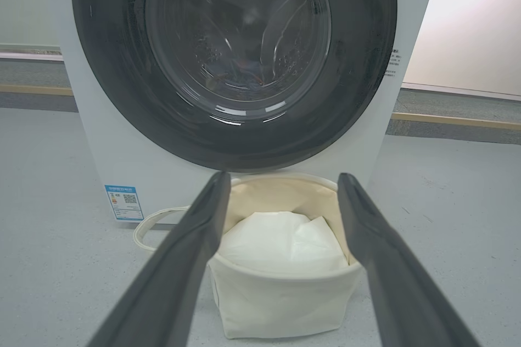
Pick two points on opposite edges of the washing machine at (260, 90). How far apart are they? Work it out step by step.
True size ≈ 59.3 cm
Opposite edges: (72, 90), (398, 90)
Apparent size = 398 - 72 = 326 px
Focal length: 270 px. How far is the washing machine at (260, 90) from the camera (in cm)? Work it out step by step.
Distance from the camera = focal length * true size / apparent size = 270 * 59.3 / 326 = 49.1 cm
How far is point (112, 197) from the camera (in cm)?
61.8
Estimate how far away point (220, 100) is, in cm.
52.5
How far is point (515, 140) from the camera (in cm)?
140.8
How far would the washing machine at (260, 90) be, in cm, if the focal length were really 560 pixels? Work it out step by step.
Distance from the camera = focal length * true size / apparent size = 560 * 59.3 / 326 = 101.9 cm
